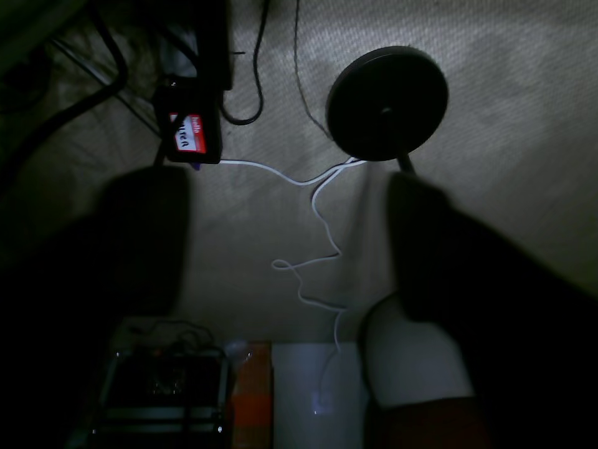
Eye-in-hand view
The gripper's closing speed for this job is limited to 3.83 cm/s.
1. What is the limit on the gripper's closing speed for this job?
The gripper's closing speed is limited to 3.83 cm/s.
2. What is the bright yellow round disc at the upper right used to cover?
The round disc at the upper right is black, not yellow, and it isn't clear that it covers anything.
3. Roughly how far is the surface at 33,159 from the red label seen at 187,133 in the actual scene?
415 millimetres
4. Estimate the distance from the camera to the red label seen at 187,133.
583 millimetres
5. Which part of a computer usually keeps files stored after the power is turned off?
The storage drive
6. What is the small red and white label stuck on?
A small black box-like object
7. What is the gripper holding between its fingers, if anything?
The gripper does not appear to be holding anything, as only a thin cable is seen in the gap between its dark fingers.
